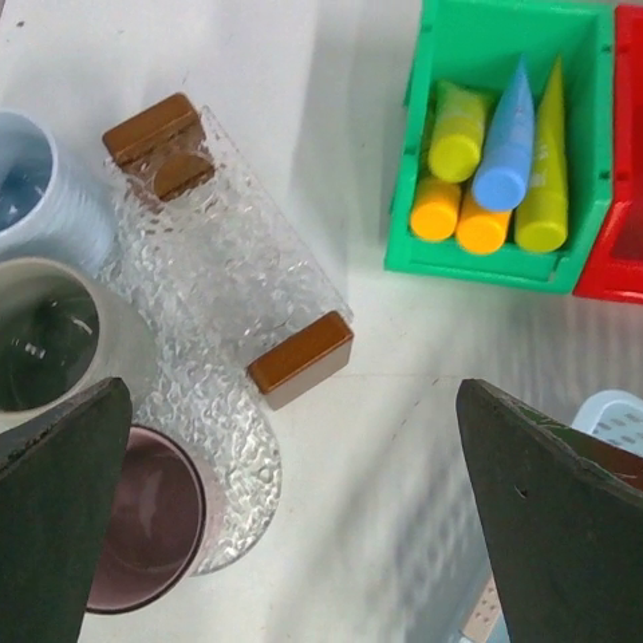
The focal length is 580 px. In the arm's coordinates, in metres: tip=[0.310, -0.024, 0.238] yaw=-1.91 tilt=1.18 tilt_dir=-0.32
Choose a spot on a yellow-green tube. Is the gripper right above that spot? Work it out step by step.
Yellow-green tube: at (465, 106)
Where the gripper would land: (311, 460)
Error right in the picture ≈ 0.101 m
Error up in the picture ≈ 0.210 m
Picture right, in the arm's axes = (cos(yaw), sin(yaw)) = (cos(-1.91), sin(-1.91)) = (-0.333, -0.943)
Picture up, in the arm's axes = (-sin(yaw), cos(yaw)) = (0.943, -0.333)
Move = error right * picture right + error up * picture up = 0.101 * (-0.333, -0.943) + 0.210 * (0.943, -0.333) = (0.164, -0.165) m
Goal = tip + move = (0.310, -0.024) + (0.164, -0.165) = (0.474, -0.189) m
Distance to move = sqrt(0.164^2 + (-0.165)^2) = 0.233 m
Lined up (within 0.02 m)? 0.233 >= 0.02, so no
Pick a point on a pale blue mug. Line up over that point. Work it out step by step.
Pale blue mug: at (7, 200)
Where the gripper would land: (311, 460)
Error right in the picture ≈ -0.214 m
Error up in the picture ≈ 0.181 m
Picture right, in the arm's axes = (cos(yaw), sin(yaw)) = (cos(-1.91), sin(-1.91)) = (-0.333, -0.943)
Picture up, in the arm's axes = (-sin(yaw), cos(yaw)) = (0.943, -0.333)
Move = error right * picture right + error up * picture up = -0.214 * (-0.333, -0.943) + 0.181 * (0.943, -0.333) = (0.242, 0.142) m
Goal = tip + move = (0.310, -0.024) + (0.242, 0.142) = (0.552, 0.118) m
Distance to move = sqrt(0.242^2 + 0.142^2) = 0.281 m
Lined up before moving (within 0.02 m)? 0.281 >= 0.02, so no
